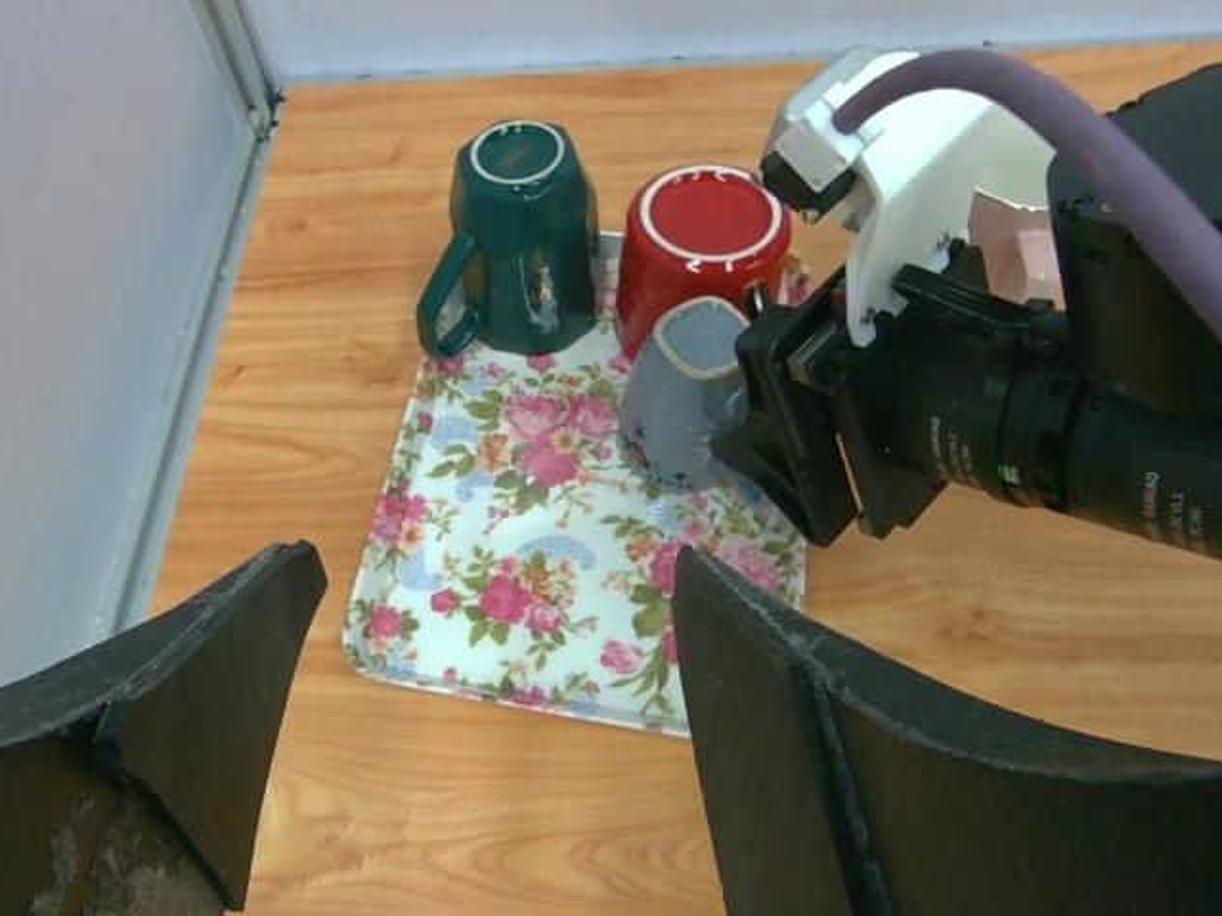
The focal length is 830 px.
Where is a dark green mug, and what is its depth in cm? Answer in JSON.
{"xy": [521, 261], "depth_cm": 43.0}
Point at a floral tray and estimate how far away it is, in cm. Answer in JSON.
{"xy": [509, 605], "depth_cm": 41.2}
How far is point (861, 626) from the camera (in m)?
0.393
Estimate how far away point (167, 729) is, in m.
0.087
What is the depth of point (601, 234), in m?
0.505
